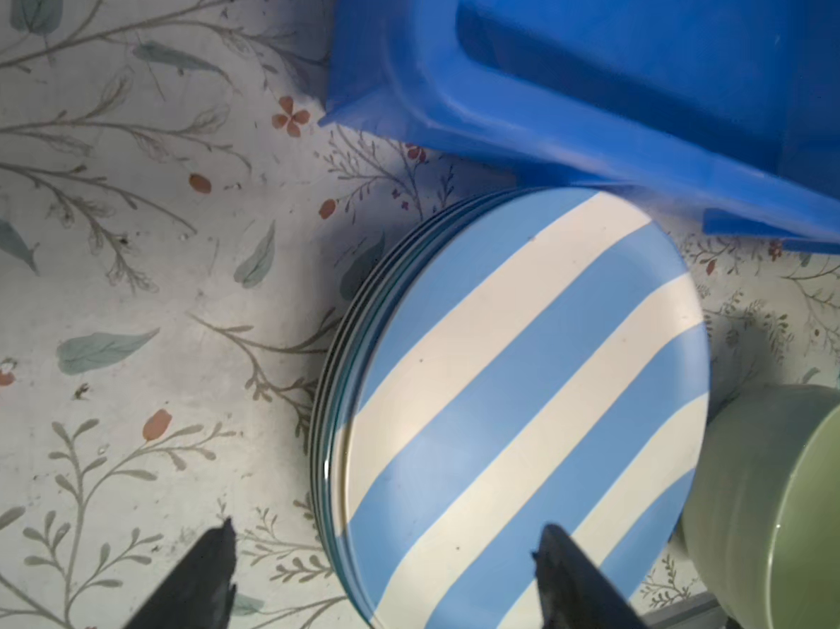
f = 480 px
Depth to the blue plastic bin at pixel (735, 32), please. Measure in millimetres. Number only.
292

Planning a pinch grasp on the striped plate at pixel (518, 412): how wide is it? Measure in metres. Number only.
0.204

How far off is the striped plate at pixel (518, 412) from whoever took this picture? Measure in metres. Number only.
0.207

